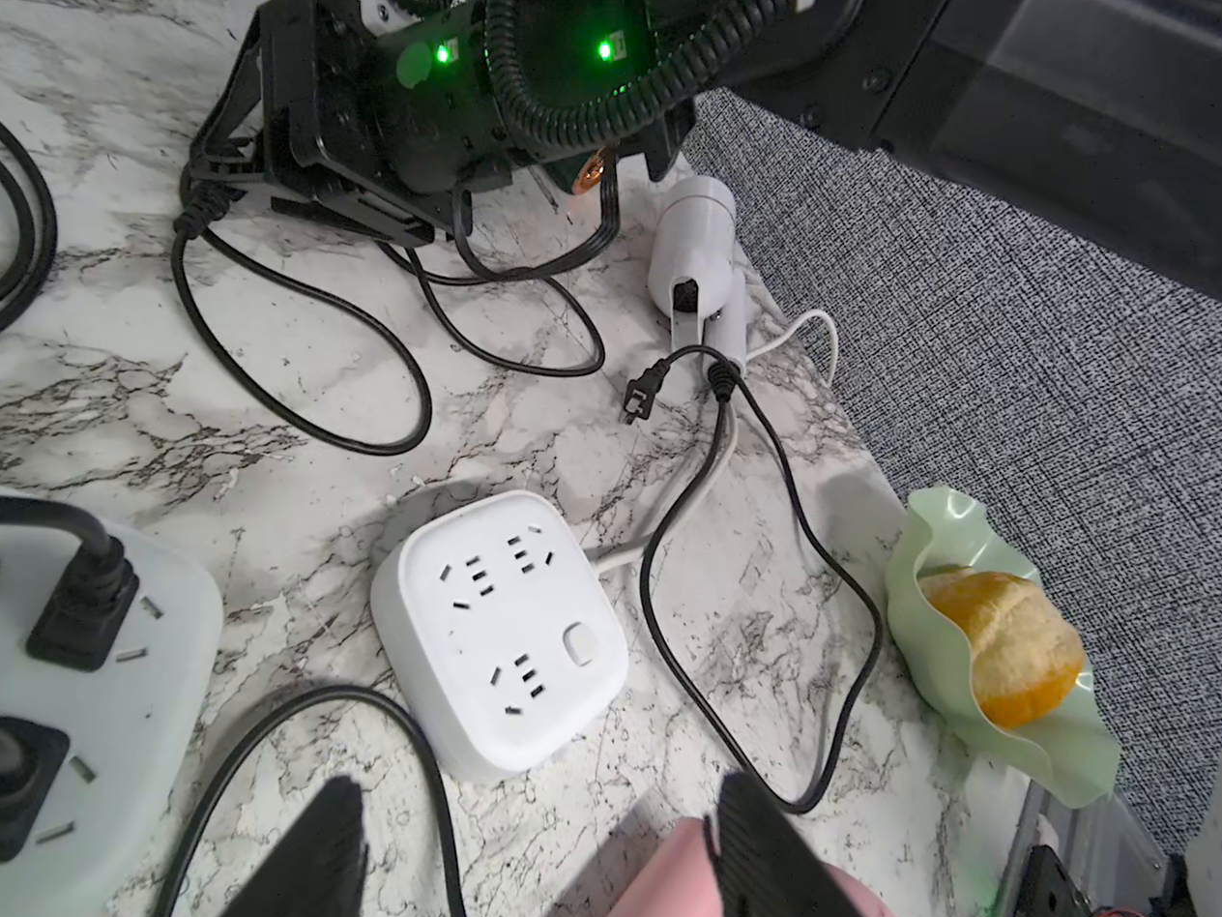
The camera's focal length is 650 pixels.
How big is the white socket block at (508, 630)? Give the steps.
Physical size: about 9.6 cm
Edge pixels: (401, 685), (599, 585)
Size in the image = sqrt((599 - 401)^2 + (685 - 585)^2) = 222 px
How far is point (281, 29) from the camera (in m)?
0.22
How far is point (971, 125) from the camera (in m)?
0.17
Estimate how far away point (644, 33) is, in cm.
18.5
